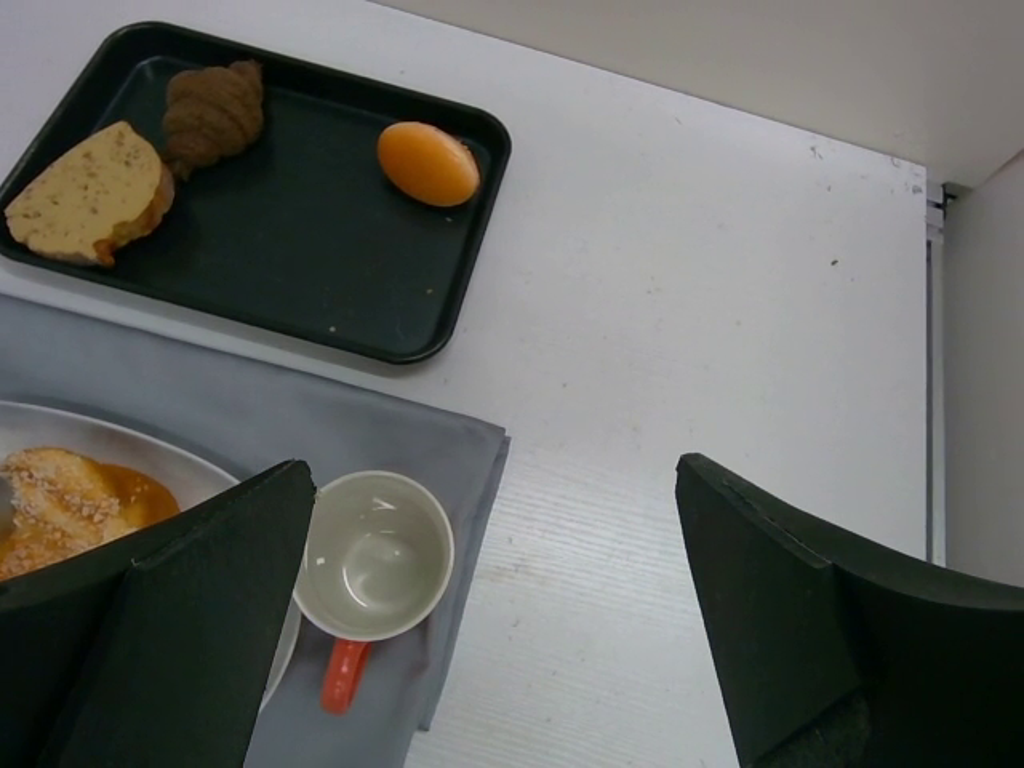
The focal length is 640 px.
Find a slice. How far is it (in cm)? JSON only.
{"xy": [88, 192], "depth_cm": 44.3}
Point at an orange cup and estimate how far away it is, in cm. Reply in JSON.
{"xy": [376, 552], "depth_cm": 35.3}
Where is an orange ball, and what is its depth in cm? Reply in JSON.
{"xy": [428, 164], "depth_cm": 47.1}
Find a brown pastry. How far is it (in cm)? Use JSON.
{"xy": [213, 109], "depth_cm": 46.9}
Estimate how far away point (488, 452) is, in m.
0.426
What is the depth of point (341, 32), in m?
0.563
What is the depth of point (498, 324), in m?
0.475
